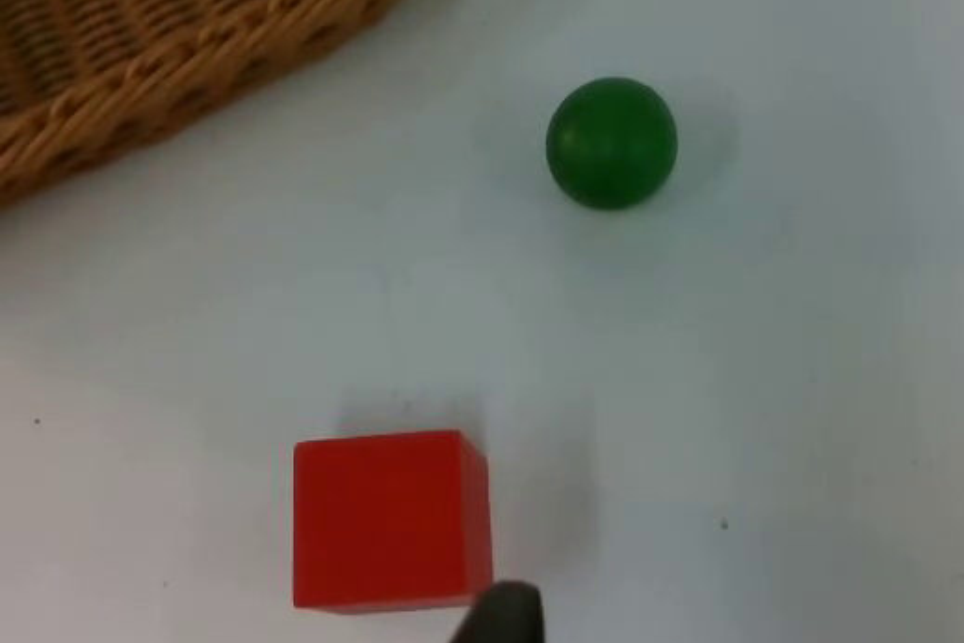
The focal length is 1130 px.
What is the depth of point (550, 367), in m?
0.379
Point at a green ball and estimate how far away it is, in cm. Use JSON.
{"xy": [612, 145], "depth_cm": 35.9}
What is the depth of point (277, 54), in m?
0.390
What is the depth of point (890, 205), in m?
0.385
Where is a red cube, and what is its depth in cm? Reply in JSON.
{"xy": [392, 521], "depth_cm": 31.7}
